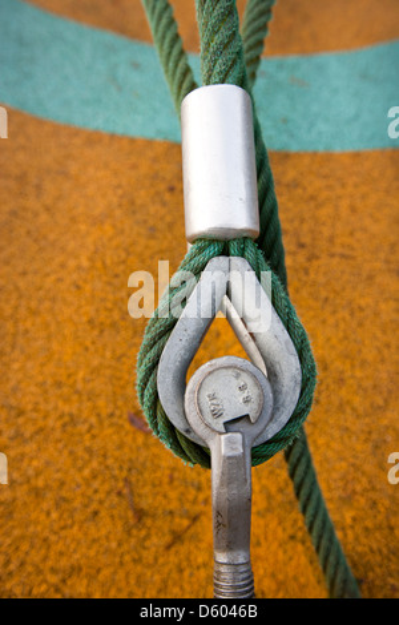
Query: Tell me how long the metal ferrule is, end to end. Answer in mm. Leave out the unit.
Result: 70
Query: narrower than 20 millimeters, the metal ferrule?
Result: no
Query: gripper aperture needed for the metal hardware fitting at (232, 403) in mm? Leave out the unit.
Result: 57
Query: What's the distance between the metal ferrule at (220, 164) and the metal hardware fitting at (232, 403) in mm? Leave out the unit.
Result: 108
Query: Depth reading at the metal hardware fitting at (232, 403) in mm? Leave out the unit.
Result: 326
